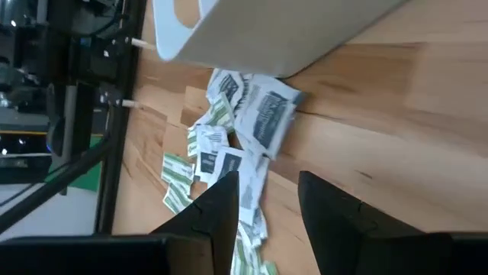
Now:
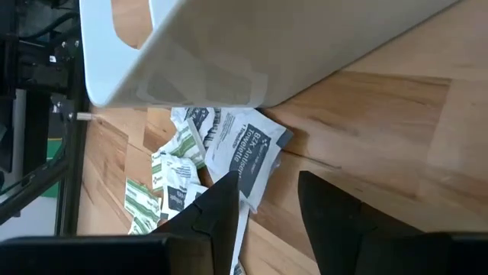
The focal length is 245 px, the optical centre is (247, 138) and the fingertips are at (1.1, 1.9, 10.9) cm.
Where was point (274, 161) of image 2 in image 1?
[290, 117]
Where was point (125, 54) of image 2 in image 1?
[183, 32]
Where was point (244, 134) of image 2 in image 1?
[267, 99]
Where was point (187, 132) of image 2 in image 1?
[220, 103]
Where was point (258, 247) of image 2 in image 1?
[276, 192]
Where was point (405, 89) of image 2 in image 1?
[392, 54]
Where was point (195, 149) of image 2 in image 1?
[226, 117]
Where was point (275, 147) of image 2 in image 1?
[291, 106]
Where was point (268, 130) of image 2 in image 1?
[286, 94]
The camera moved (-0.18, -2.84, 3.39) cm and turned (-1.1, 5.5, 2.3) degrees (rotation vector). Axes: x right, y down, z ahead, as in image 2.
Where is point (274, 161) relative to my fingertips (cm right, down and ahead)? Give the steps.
Same point in image 1: (290, 117)
Lens distortion: small
Without the rotation = (290, 117) rotated by (1.1, -5.5, -2.3) degrees = (265, 111)
Disparity in y = 111 - 161 = -50 px
Pixels from centre = 111 - 138 = -27 px
Depth = (focal length * move down - pixels from centre * move ahead) / disparity = (245 * (-2.84) - (-27) * 3.39) / (-50) = (-695.8 - (-91.53)) / (-50) = -604.27 / (-50) = 12.1 cm
Right of the camera = (x - centre x) * depth / focal length = (274 - 247) * 12.1 / 245 = 1.3 cm
Down from the camera = (y - centre y) * depth / focal length = (161 - 138) * 12.1 / 245 = 1.1 cm
From the fingertips = (right, down, depth) - fingertips = (1.3, 1.1, 12.1) - (1.1, 1.9, 10.9) = (0.2, -0.8, 1.2) cm
Between the fingers? maybe
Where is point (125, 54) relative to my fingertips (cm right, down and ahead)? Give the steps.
Same point in image 1: (183, 32)
Lens distortion: small
Without the rotation = (183, 32) rotated by (1.1, -5.5, -2.3) degrees = (152, 26)
Disparity in y = 26 - 54 = -28 px
Pixels from centre = 26 - 138 = -112 px
Depth = (focal length * move down - pixels from centre * move ahead) / disparity = (245 * (-2.84) - (-112) * 3.39) / (-28) = (-695.8 - (-379.68)) / (-28) = -316.12 / (-28) = 11.3 cm
Right of the camera = (x - centre x) * depth / focal length = (125 - 247) * 11.3 / 245 = -5.6 cm
Down from the camera = (y - centre y) * depth / focal length = (54 - 138) * 11.3 / 245 = -3.9 cm
From the fingertips = (right, down, depth) - fingertips = (-5.6, -3.9, 11.3) - (1.1, 1.9, 10.9) = (-6.7, -5.8, 0.4) cm
Between the fingers? no
